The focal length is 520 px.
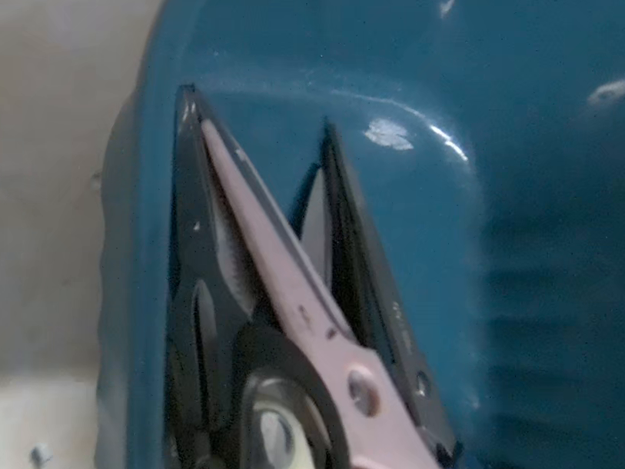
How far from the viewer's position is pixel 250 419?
0.367ft

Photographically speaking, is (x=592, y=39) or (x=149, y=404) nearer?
(x=149, y=404)

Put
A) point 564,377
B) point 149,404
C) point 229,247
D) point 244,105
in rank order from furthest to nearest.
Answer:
point 564,377 → point 244,105 → point 229,247 → point 149,404

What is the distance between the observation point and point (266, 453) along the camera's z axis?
0.114 metres

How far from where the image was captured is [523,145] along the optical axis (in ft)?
0.606

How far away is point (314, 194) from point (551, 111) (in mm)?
70

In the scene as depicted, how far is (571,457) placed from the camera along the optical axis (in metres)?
0.177

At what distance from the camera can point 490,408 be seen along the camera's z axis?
0.189 meters

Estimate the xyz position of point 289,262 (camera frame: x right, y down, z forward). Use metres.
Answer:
(-0.007, 0.006, 0.129)

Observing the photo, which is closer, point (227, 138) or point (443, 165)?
point (227, 138)

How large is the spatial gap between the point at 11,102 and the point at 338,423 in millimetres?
122

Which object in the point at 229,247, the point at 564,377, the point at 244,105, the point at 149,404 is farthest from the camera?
the point at 564,377

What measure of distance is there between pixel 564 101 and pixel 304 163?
7.2 centimetres

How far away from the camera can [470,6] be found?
0.477 ft

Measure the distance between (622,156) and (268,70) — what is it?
0.322 feet

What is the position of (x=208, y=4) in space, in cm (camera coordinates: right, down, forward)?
(-1.8, -3.7, 8.8)

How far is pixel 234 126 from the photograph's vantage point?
0.148m

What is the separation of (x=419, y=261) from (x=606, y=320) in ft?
0.161

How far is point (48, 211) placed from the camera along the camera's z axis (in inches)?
5.53

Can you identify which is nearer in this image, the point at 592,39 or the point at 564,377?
the point at 592,39

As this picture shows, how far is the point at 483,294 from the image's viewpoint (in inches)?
7.55

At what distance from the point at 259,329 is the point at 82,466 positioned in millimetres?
75

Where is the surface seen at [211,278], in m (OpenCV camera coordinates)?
(-0.024, 0.010, 0.119)
